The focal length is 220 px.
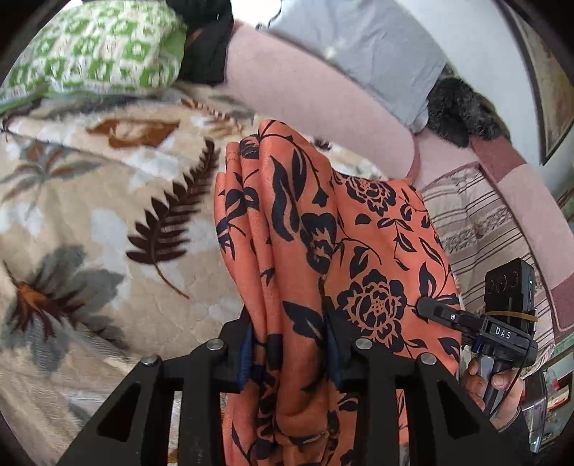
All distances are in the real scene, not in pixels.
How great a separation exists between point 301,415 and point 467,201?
801 mm

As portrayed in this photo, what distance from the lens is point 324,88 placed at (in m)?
0.416

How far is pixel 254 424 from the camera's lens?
0.083 meters

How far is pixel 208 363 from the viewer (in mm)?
65

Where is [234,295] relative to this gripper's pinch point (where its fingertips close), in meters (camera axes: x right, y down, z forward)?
(-0.049, 0.012, 0.074)

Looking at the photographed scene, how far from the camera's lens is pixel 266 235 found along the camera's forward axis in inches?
3.76

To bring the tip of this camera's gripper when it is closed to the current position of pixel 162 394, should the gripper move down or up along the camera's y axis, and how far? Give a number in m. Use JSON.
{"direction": "down", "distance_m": 0.017}

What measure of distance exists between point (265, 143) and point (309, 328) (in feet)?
0.301

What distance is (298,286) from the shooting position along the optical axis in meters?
0.092

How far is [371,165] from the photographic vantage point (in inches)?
21.99

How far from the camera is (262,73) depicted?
0.352 metres

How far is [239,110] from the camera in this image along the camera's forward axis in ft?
1.245

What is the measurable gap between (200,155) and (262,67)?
0.266 m

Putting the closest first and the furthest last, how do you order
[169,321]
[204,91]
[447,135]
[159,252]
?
[169,321] → [159,252] → [204,91] → [447,135]

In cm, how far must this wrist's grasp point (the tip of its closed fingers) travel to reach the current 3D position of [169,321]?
10.6

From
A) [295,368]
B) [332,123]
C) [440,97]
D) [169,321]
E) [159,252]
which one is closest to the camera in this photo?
[295,368]

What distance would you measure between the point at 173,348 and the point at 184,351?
0.033 feet

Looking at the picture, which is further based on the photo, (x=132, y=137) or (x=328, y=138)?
(x=328, y=138)

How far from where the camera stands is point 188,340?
0.159 meters

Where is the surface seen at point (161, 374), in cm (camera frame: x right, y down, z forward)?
(-4.5, 4.6, 6.0)

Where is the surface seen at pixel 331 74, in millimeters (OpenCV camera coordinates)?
(114, -433, 421)

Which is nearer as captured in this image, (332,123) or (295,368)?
(295,368)

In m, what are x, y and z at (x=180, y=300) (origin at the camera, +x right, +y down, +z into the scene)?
(-0.093, 0.048, 0.174)

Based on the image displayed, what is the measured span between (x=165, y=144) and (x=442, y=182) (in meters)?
0.825

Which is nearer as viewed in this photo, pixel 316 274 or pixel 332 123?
pixel 316 274

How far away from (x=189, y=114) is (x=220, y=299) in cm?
32.3

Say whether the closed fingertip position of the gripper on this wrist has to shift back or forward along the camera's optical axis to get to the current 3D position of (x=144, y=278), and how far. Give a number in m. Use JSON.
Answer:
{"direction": "forward", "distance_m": 0.035}
